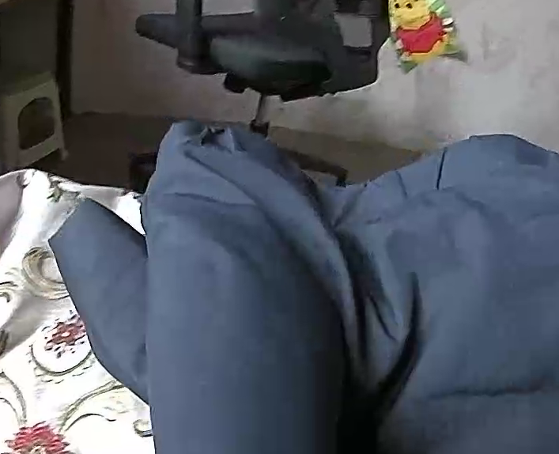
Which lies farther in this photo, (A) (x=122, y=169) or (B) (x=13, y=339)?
(A) (x=122, y=169)

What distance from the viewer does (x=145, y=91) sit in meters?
1.784

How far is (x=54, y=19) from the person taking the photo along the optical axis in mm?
1546

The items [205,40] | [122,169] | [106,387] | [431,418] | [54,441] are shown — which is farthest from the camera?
[122,169]

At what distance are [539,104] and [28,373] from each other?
2273 mm

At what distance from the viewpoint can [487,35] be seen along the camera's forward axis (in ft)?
5.889

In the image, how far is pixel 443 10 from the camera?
5.684ft

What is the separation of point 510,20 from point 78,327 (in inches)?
80.54

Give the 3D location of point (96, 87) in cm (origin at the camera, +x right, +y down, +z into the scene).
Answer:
(-69.2, -56.8, 174.5)

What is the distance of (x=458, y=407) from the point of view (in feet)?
0.398

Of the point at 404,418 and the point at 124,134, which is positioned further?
the point at 124,134

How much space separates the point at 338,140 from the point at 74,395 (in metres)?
1.782

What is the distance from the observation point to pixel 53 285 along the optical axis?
1.210 feet

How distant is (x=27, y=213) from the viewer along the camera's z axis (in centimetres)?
41.3

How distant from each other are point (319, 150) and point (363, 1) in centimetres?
88.5

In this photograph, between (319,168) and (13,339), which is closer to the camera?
(13,339)

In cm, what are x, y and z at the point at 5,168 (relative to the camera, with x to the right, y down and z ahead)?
(-78.5, -20.6, 124.6)

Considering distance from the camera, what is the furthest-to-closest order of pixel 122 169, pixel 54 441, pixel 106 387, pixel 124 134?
pixel 124 134
pixel 122 169
pixel 106 387
pixel 54 441

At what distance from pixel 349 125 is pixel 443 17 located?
0.618 metres

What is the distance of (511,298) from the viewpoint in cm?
13.6

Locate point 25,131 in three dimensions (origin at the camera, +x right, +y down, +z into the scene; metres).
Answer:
(-0.749, -0.319, 1.304)

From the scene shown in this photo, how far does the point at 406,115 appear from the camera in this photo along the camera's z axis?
199.0cm

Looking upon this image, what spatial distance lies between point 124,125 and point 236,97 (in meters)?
0.435
